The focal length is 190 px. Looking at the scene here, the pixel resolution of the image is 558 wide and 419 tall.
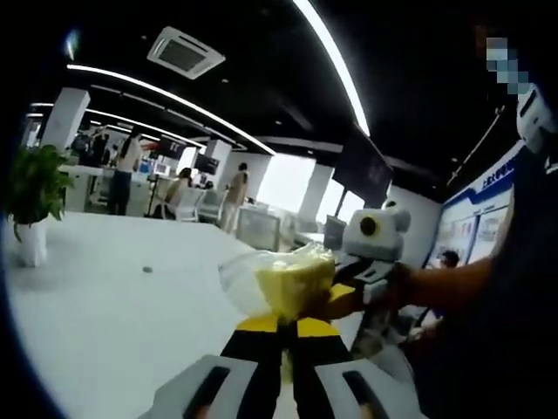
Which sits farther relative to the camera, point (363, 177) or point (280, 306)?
point (363, 177)

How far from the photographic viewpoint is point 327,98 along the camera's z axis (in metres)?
2.215

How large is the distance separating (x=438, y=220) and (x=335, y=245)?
3.563 metres

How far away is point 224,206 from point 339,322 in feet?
10.395

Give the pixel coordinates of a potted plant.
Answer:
[35,188]

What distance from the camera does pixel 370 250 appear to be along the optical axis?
0.770 ft

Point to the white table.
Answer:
[105, 305]

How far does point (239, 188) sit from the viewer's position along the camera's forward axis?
342.7 centimetres

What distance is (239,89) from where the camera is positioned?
95.07 inches

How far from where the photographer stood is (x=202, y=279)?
0.551 m

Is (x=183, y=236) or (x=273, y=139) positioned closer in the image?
(x=183, y=236)

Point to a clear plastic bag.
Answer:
(291, 281)

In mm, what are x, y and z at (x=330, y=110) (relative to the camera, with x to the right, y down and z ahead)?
(686, -1850, 2507)

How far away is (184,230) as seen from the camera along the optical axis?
899 mm

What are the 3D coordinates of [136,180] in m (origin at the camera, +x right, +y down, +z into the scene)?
(-2.413, -0.715, 2.126)

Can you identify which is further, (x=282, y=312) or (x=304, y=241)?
(x=304, y=241)

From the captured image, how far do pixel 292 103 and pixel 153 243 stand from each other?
298.0 cm

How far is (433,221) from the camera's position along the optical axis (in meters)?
3.088

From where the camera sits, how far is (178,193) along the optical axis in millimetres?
2197

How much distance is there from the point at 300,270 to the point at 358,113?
7.382ft
